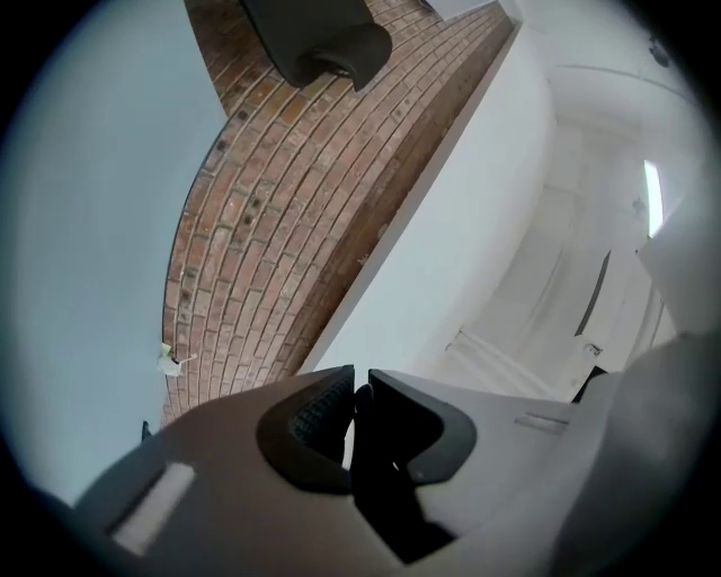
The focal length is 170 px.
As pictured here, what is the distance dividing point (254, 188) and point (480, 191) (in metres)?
1.028

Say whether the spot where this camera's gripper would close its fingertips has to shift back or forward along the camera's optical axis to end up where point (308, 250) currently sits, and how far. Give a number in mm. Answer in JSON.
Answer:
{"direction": "forward", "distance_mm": 501}

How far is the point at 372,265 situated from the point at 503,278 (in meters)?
1.689

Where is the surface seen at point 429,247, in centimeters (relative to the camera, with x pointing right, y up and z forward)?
(30.7, 17.3, 71.4)

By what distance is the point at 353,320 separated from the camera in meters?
0.694

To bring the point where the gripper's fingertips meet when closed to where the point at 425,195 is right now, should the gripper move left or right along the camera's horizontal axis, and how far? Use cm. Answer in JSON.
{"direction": "right", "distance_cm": 23.8}

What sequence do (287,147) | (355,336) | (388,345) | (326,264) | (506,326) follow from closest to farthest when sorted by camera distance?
(287,147)
(326,264)
(355,336)
(388,345)
(506,326)

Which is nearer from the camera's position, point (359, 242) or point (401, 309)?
point (359, 242)

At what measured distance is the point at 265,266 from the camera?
558mm

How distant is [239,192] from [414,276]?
2.420 feet

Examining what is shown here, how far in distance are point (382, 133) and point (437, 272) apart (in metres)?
0.679

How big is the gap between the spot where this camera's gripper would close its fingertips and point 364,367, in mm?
918

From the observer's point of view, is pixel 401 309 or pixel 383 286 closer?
pixel 383 286

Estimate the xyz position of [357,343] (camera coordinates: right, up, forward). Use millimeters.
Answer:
(-13, -269, 783)

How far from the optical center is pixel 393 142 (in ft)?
1.807

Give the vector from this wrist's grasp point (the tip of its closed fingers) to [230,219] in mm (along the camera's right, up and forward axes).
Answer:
(-410, 262, 321)

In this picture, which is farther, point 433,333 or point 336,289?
point 433,333

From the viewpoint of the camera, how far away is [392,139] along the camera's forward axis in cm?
54.0

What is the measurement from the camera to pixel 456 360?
58.96 inches

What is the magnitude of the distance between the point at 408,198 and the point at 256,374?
111.5 centimetres

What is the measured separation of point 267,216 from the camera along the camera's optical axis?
0.487 metres

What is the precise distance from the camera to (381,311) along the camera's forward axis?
29.80 inches

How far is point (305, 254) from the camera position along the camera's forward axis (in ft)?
2.006

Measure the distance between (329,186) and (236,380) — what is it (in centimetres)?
101.4

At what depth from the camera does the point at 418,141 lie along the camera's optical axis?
0.588 metres

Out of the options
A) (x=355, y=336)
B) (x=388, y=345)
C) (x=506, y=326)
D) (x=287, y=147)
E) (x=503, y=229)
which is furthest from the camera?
(x=506, y=326)

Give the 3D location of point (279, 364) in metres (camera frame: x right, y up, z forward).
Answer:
(-0.424, -0.412, 0.803)
